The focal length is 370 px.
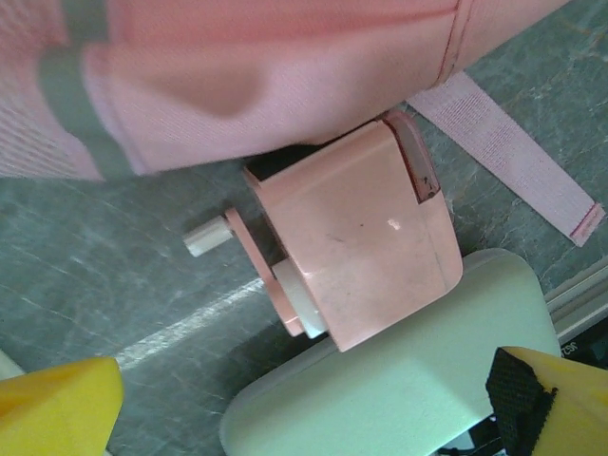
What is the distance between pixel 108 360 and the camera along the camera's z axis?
9.0cm

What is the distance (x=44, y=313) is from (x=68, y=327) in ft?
0.038

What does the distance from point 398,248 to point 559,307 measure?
0.182 metres

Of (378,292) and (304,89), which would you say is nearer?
(304,89)

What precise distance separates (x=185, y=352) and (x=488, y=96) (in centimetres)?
20.0

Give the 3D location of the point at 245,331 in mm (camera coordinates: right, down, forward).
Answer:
(-27, 52, 189)

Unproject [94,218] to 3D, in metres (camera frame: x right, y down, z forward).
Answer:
(-0.086, -0.005, 0.156)

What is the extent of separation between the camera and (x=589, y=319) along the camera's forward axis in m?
0.258

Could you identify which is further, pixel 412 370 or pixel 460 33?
pixel 412 370

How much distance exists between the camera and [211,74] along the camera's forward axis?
0.088 m

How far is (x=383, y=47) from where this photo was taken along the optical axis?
8.8 cm

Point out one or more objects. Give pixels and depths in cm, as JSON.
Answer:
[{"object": "crank", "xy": [204, 238], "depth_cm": 16.3}, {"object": "mint-green oblong pencil case", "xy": [399, 381], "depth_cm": 16.6}, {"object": "pink fabric backpack", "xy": [238, 77], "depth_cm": 8.9}, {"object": "little pink boxy plastic gadget", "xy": [356, 251], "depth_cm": 13.3}]

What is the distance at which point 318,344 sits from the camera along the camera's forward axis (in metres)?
0.182

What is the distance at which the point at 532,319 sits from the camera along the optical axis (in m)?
0.176

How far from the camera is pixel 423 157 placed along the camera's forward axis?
13.0 centimetres

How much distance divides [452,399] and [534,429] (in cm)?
10.9

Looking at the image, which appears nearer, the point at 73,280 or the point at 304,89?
the point at 304,89

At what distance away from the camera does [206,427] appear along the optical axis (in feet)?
0.650
